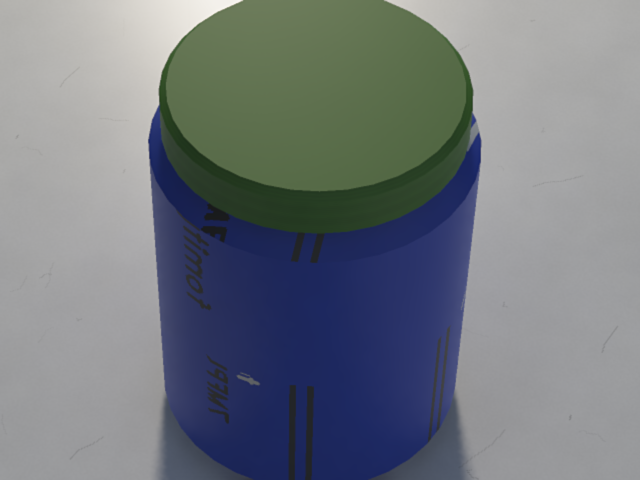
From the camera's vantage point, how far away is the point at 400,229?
471 millimetres

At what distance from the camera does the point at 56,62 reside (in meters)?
0.670

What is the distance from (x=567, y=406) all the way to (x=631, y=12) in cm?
19.1

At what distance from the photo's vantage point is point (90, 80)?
66.4 cm

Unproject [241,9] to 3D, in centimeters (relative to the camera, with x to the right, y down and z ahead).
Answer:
(-2.1, -6.2, 50.2)

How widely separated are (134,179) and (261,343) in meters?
0.153

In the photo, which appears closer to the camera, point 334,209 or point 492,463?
point 334,209

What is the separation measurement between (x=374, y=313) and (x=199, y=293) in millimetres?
47

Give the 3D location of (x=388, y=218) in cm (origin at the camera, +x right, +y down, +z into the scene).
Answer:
(1.7, -0.5, 46.6)

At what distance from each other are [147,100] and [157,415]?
0.140 meters

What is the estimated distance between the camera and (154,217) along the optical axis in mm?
503

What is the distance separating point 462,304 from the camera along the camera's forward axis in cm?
52.7

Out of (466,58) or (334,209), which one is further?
(466,58)

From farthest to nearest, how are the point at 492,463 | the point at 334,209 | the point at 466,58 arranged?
the point at 466,58
the point at 492,463
the point at 334,209

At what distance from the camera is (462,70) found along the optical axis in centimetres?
48.7

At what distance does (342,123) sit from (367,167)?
0.017m

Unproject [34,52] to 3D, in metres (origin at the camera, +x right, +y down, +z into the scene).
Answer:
(-0.103, -0.068, 0.673)

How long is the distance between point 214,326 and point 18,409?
94 mm

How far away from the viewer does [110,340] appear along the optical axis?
581 millimetres

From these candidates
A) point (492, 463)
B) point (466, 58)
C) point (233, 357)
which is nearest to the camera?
point (233, 357)

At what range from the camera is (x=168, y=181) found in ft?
1.582

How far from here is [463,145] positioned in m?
0.477
